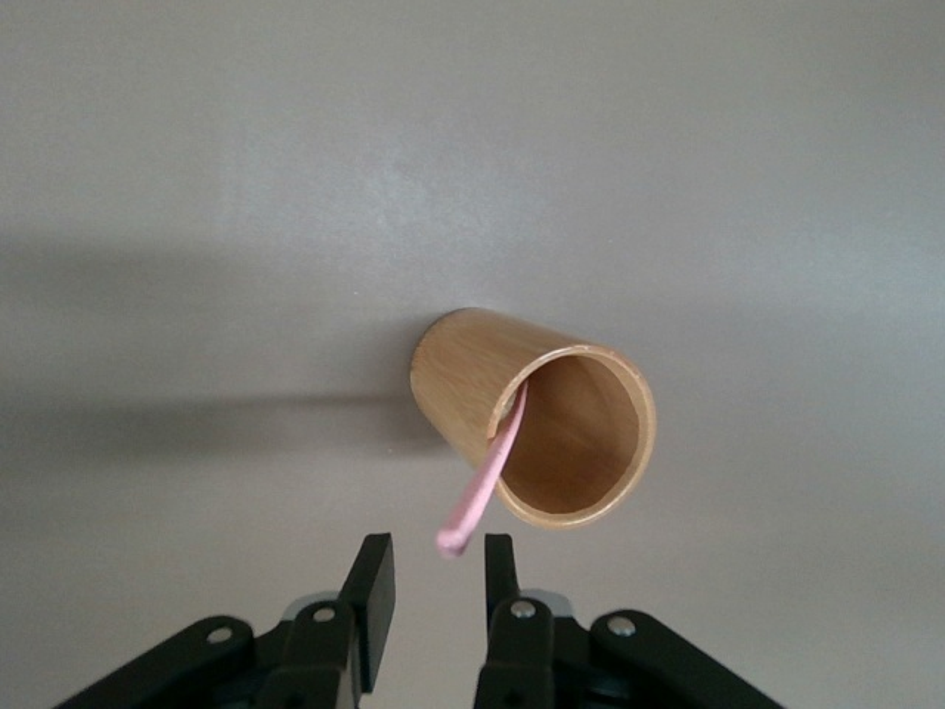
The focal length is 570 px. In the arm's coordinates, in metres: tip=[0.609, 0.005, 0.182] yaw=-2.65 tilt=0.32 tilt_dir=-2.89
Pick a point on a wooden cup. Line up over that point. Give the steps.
Wooden cup: at (582, 449)
Where the gripper would land: (434, 556)
Gap right in the image ≈ 0.097 m
Gap up in the image ≈ -0.009 m (measured parallel to the ground, though from here the point appears above the landing spot)
Image right, in the arm's axes = (cos(yaw), sin(yaw)) = (cos(-2.65), sin(-2.65)) = (-0.882, -0.472)
Image up, in the arm's axes = (-sin(yaw), cos(yaw)) = (0.472, -0.882)
Move = gap right × image right + gap up × image up = 0.097 × (-0.882, -0.472) + (-0.009) × (0.472, -0.882) = (-0.090, -0.038) m
New position = tip + move = (0.609, 0.005) + (-0.090, -0.038) = (0.519, -0.033) m
Distance to move = √((-0.090)² + (-0.038)²) = 0.098 m
Lined up before the move (within 0.02 m)? 0.098 ≥ 0.02, so no
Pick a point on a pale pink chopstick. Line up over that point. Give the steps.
Pale pink chopstick: at (454, 535)
Where the gripper would land: (434, 556)
Gap right in the image ≈ 0.006 m
Gap up in the image ≈ 0.007 m
Image right, in the arm's axes = (cos(yaw), sin(yaw)) = (cos(-2.65), sin(-2.65)) = (-0.882, -0.472)
Image up, in the arm's axes = (-sin(yaw), cos(yaw)) = (0.472, -0.882)
Move = gap right × image right + gap up × image up = 0.006 × (-0.882, -0.472) + 0.007 × (0.472, -0.882) = (-0.002, -0.009) m
New position = tip + move = (0.609, 0.005) + (-0.002, -0.009) = (0.607, -0.004) m
Distance to move = √((-0.002)² + (-0.009)²) = 0.009 m
Lined up before the move (within 0.02 m)? 0.009 < 0.02, so yes
